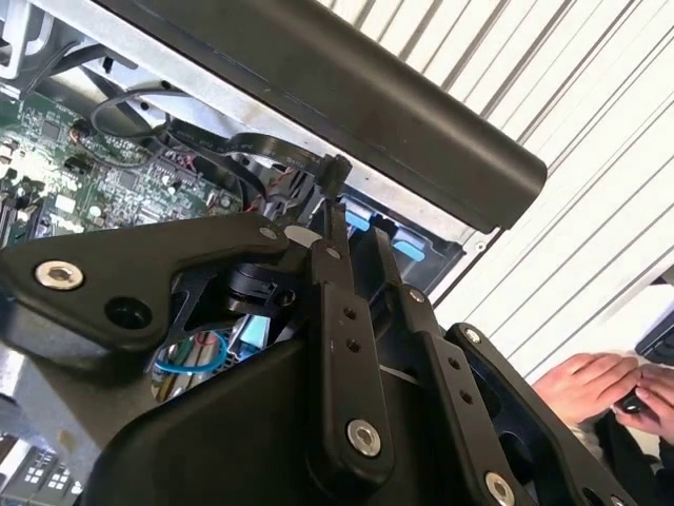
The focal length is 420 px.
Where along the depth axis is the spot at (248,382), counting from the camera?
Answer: Looks like 7.4 centimetres.
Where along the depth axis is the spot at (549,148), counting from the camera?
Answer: Looks like 33.3 centimetres.
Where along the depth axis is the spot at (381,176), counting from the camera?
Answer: Looks like 16.9 centimetres.
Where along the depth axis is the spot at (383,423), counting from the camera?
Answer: Looks like 7.0 centimetres.
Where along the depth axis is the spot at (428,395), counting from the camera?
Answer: Looks like 8.8 centimetres.
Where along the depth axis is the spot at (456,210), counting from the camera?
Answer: Looks like 17.7 centimetres.
